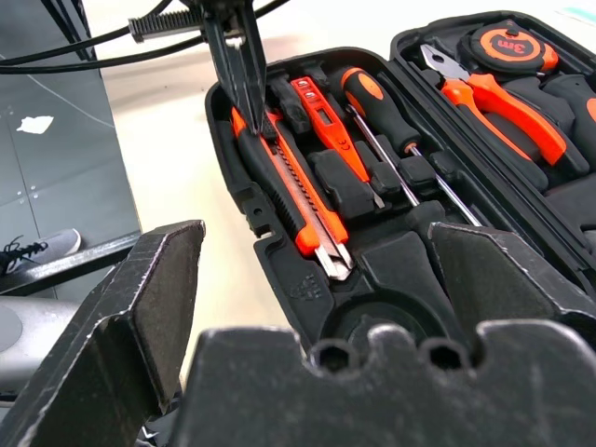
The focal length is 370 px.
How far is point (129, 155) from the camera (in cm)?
25.9
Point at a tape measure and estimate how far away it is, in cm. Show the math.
Pixel: (504, 47)
Endpoints: (479, 29), (539, 71)
Size in pixels = sqrt((539 - 479)**2 + (71 - 29)**2) = 73 px
True size ~ 5.9 cm
Distance from the camera = focal length * true size / size in pixels = 370 * 5.9 / 73 = 29.9 cm
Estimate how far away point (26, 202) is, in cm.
113.5
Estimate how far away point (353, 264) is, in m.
0.196
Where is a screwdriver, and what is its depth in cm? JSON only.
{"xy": [330, 129], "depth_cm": 24.4}
